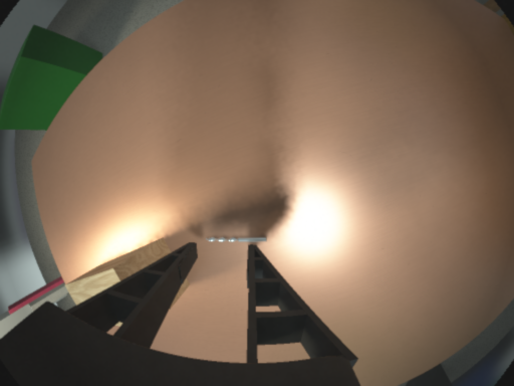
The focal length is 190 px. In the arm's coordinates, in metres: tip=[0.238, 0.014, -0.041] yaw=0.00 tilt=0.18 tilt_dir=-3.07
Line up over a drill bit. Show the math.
Drill bit: at (240, 239)
Spot straight below the gripper: (229, 241)
Offset right in the image ≈ 0.011 m
Offset up in the image ≈ 0.004 m
Image right, in the arm's axes = (cos(yaw), sin(yaw)) = (cos(0.00), sin(0.00)) = (1.000, 0.000)
Image up, in the arm's axes = (-sin(yaw), cos(yaw)) = (0.000, 1.000)
Move = offset right × image right + offset up × image up = 0.011 × (1.000, 0.000) + 0.004 × (0.000, 1.000) = (0.011, 0.004) m
New position = tip + move = (0.238, 0.014) + (0.011, 0.004) = (0.249, 0.018) m
Length of the move = √(0.011² + 0.004²) = 0.012 m
Lined up before moving (within 0.02 m)? 0.012 < 0.02, so yes
